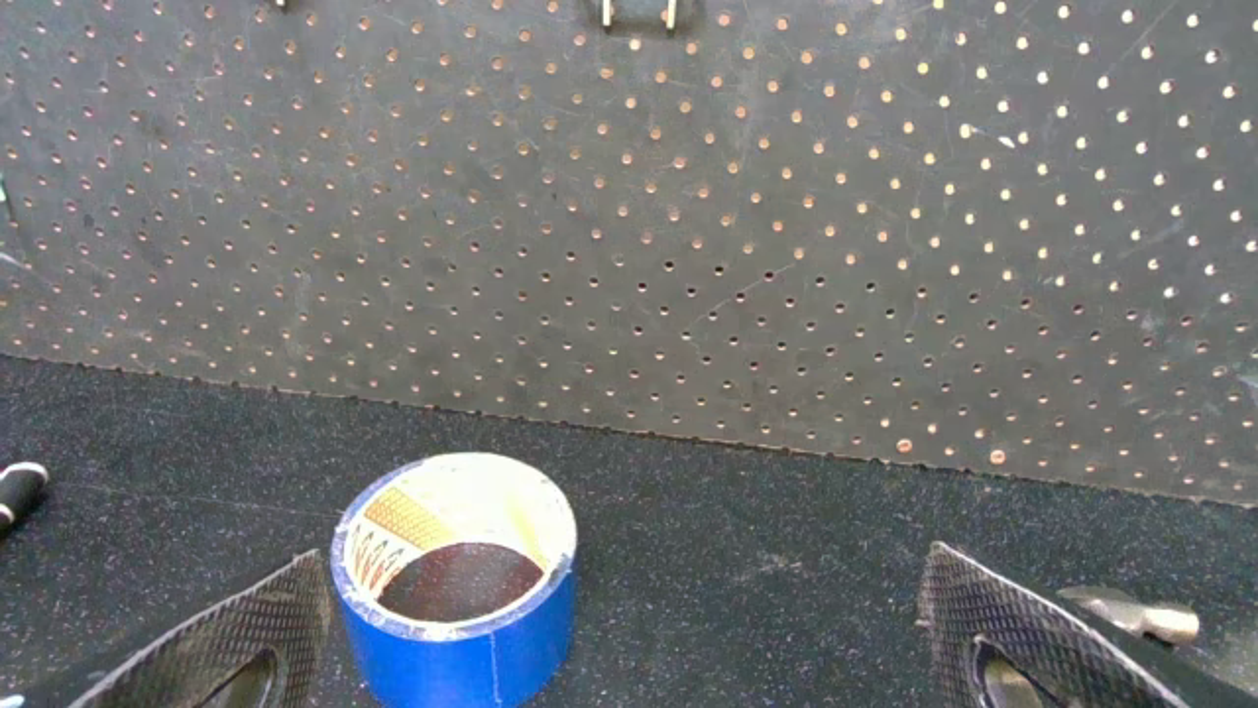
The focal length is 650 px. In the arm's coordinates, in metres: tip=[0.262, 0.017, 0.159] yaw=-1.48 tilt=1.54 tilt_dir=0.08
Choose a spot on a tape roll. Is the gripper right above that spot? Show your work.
Tape roll: pixel (457, 590)
Where the gripper would land: below the image
Gap right in the image: about -0.065 m
Gap up in the image: about 0.118 m
Image right, in the arm's axes = (cos(yaw), sin(yaw)) = (cos(-1.48), sin(-1.48)) = (0.091, -0.996)
Image up, in the arm's axes = (-sin(yaw), cos(yaw)) = (0.996, 0.091)
Move = gap right * image right + gap up * image up = -0.065 * (0.091, -0.996) + 0.118 * (0.996, 0.091) = (0.112, 0.075) m
New position = tip + move = (0.262, 0.017) + (0.112, 0.075) = (0.374, 0.092) m
Length of the move = sqrt(0.112^2 + 0.075^2) = 0.135 m
Lined up (within 0.02 m)? 0.135 >= 0.02, so no
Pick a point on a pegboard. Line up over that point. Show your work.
Pegboard: pixel (787, 236)
Where the gripper would land: below the image
Gap right in the image: about 0.079 m
Gap up in the image: about 0.239 m
Image right, in the arm's axes = (cos(yaw), sin(yaw)) = (cos(-1.48), sin(-1.48)) = (0.091, -0.996)
Image up, in the arm's axes = (-sin(yaw), cos(yaw)) = (0.996, 0.091)
Move = gap right * image right + gap up * image up = 0.079 * (0.091, -0.996) + 0.239 * (0.996, 0.091) = (0.245, -0.057) m
New position = tip + move = (0.262, 0.017) + (0.245, -0.057) = (0.507, -0.040) m
Length of the move = sqrt(0.245^2 + (-0.057)^2) = 0.252 m
Lined up already (within 0.02 m)? 0.252 >= 0.02, so no
